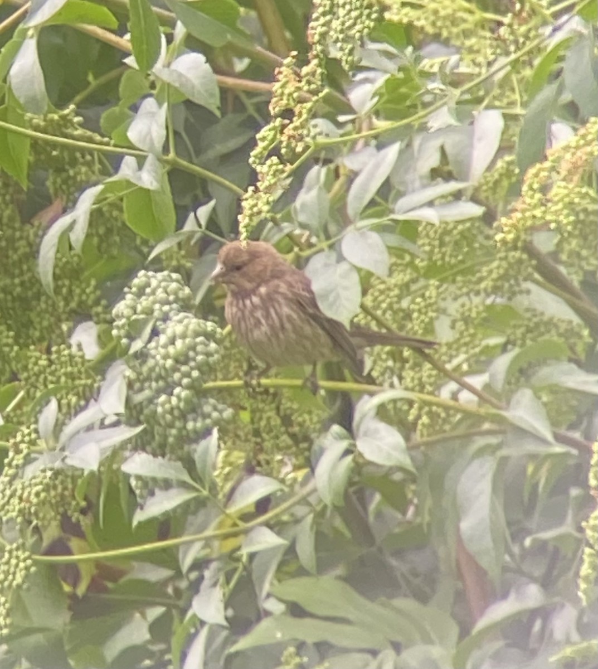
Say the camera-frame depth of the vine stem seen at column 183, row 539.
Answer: 92.9 cm.
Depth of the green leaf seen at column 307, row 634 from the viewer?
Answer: 90.0 cm.
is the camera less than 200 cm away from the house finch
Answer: Yes.
